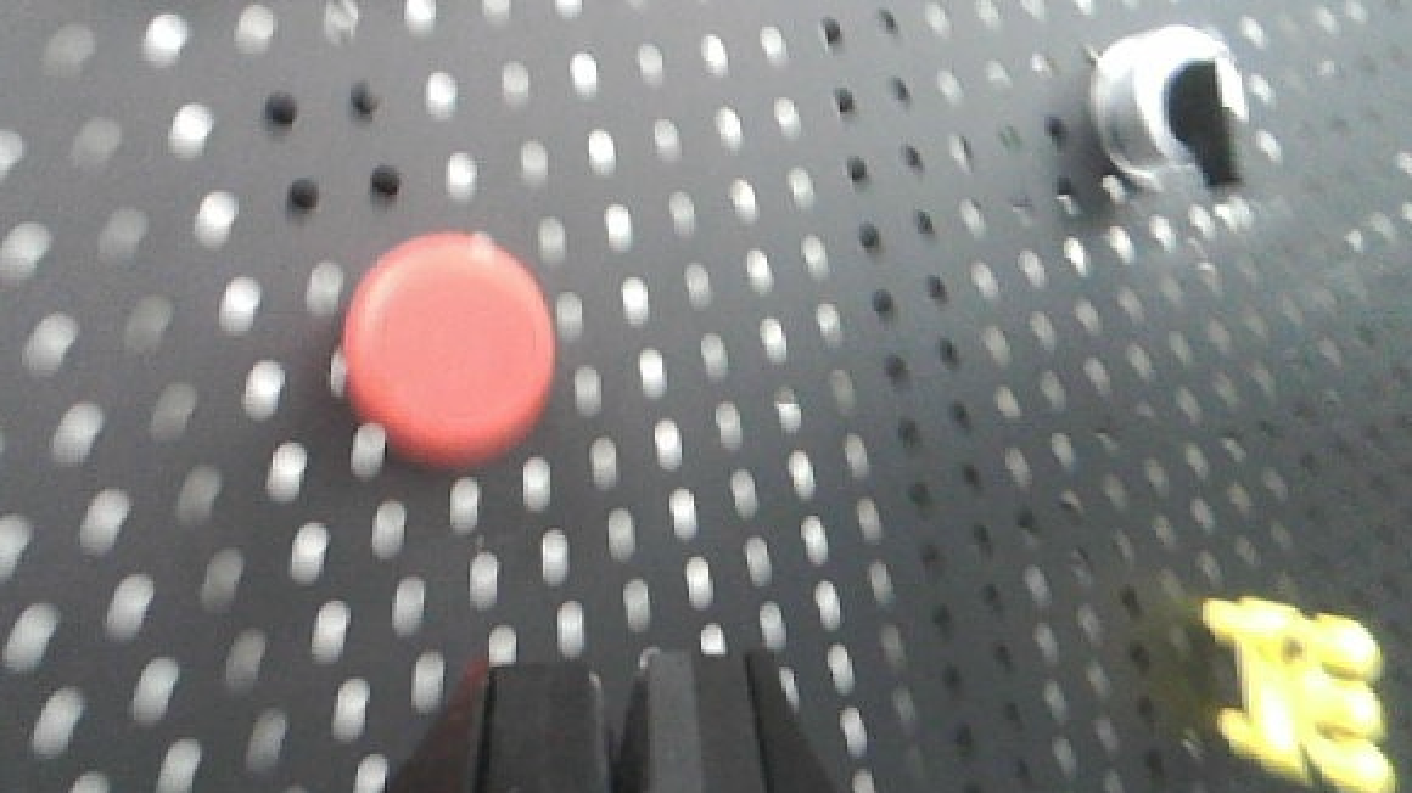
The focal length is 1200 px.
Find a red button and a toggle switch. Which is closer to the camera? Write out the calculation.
Red button: pixel (449, 351), depth ~ 22.4 cm
Toggle switch: pixel (1169, 113), depth ~ 30.9 cm
Depths: 22.4 < 30.9
Closer: red button
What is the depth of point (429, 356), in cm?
22.2
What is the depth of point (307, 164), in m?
0.229
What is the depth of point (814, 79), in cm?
28.0
